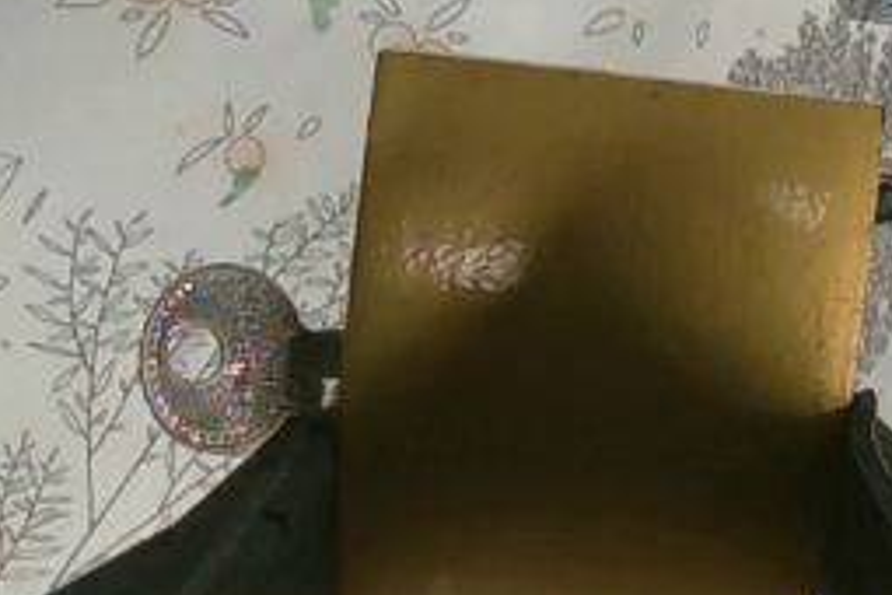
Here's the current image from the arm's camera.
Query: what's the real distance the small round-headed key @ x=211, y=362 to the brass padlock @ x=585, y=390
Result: 4.3 centimetres or so.
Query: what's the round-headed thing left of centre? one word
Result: Key
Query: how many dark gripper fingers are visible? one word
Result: Two
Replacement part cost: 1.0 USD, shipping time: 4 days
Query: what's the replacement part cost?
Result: The replacement part costs 1.0 USD.
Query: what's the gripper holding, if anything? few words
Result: A brass-coloured rectangular block
